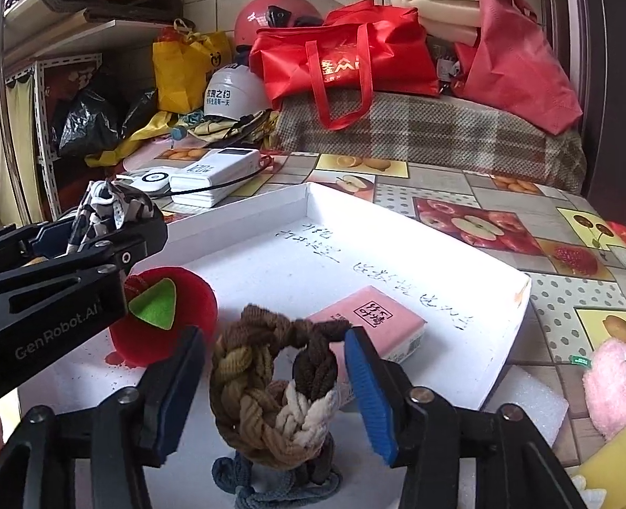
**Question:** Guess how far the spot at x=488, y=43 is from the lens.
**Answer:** 49.0 cm

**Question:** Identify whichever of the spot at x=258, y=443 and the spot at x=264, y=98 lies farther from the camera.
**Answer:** the spot at x=264, y=98

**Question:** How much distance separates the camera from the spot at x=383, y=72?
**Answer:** 56.8 cm

